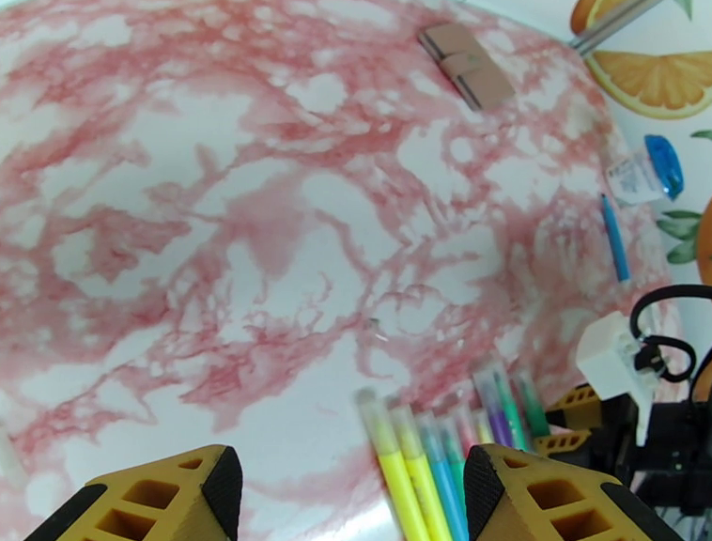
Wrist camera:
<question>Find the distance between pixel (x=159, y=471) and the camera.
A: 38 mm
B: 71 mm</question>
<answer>B</answer>
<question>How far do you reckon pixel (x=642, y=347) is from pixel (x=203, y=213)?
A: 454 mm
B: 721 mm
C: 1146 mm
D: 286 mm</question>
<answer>D</answer>
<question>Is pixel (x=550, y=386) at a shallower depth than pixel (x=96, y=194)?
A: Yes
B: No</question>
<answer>B</answer>
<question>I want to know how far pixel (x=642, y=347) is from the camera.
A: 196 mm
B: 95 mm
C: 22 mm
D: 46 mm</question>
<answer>A</answer>
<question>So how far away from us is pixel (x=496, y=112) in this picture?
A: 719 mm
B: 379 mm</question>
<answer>B</answer>
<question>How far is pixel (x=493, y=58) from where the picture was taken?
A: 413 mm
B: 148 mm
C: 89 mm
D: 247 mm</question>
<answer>A</answer>
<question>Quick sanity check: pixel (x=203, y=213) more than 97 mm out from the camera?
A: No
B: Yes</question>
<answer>B</answer>
